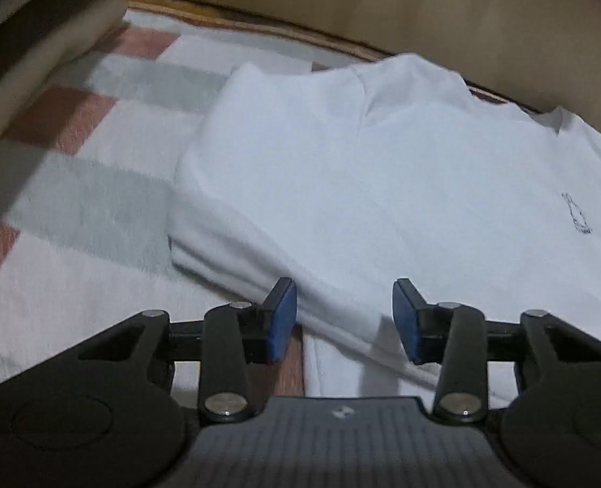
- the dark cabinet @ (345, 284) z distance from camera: not in this picture
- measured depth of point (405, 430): 2.3 in
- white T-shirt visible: yep
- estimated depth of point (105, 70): 11.5 in
